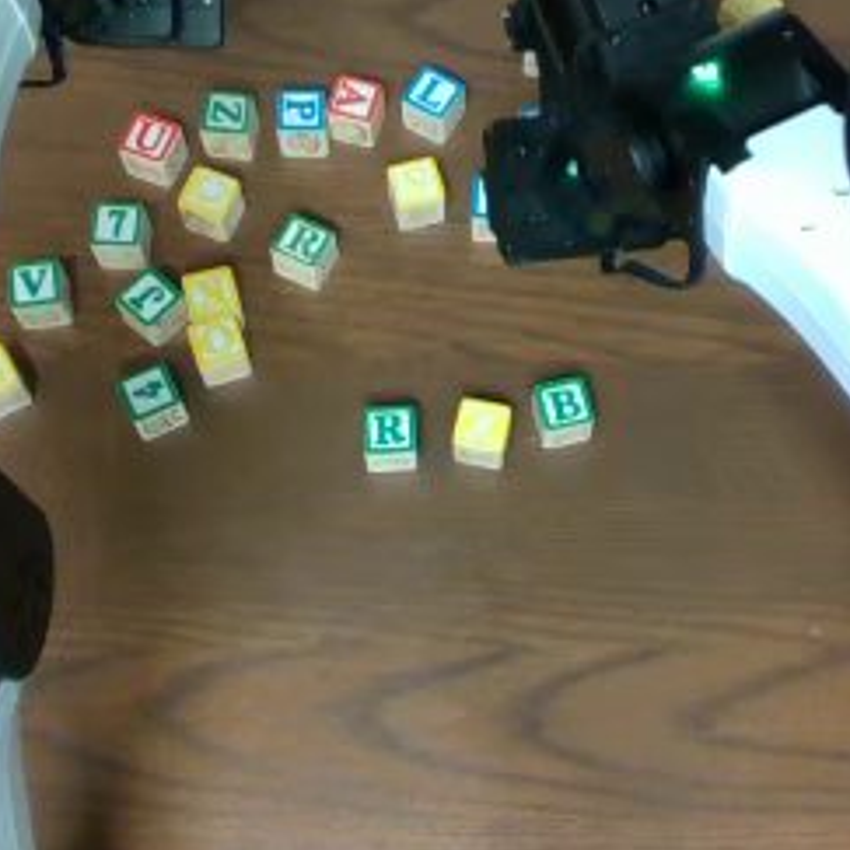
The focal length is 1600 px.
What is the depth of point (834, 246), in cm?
54.5
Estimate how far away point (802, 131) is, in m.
0.569
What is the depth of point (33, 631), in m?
0.572
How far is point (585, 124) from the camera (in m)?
0.711
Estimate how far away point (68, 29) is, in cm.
73.5
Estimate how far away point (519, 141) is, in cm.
75.2
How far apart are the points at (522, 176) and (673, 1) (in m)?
0.135
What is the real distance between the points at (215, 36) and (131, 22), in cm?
4.1
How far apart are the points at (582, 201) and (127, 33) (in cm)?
22.3
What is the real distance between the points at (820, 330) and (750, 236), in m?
0.042
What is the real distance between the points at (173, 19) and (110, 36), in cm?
3.1
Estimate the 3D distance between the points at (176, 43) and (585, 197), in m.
0.210
